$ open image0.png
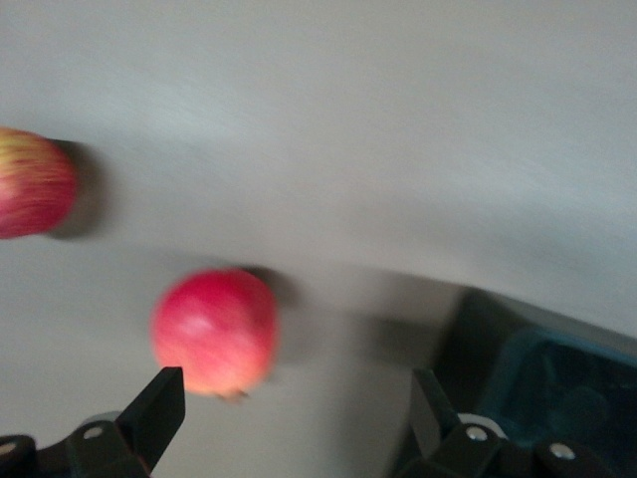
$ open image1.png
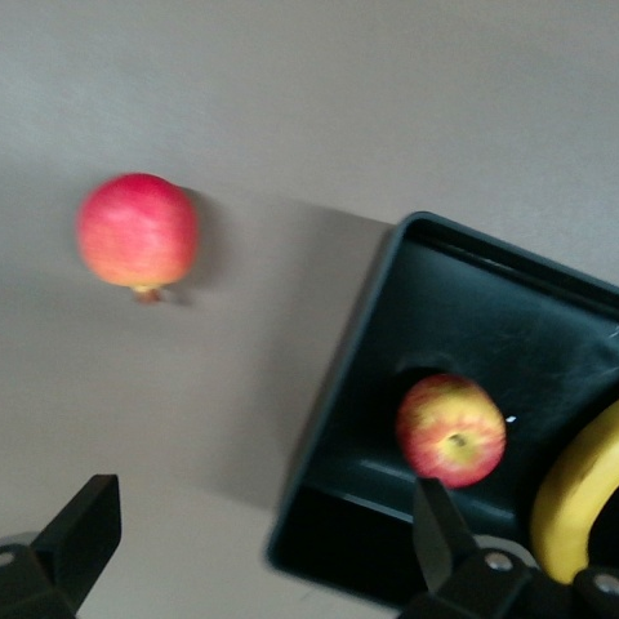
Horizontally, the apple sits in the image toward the right.
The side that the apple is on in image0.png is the left.
